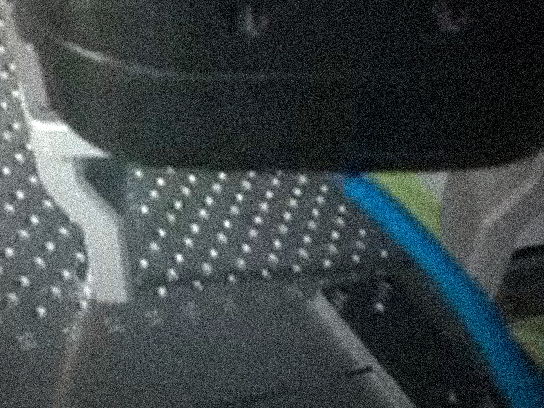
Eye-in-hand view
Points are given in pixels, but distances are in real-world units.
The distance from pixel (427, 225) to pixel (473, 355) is 107mm.
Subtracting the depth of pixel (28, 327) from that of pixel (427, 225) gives 164mm.
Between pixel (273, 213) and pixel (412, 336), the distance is 107mm.
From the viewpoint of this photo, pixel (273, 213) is 503mm away.
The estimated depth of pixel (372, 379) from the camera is 419mm.
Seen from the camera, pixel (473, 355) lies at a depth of 454mm.
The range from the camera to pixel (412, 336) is 446mm.
